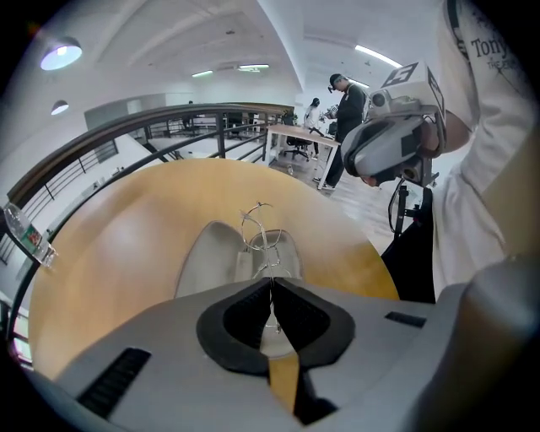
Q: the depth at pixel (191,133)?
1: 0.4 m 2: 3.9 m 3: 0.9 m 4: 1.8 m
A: 2
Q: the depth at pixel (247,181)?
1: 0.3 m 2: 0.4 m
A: 2
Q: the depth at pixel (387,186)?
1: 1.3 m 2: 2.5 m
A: 2
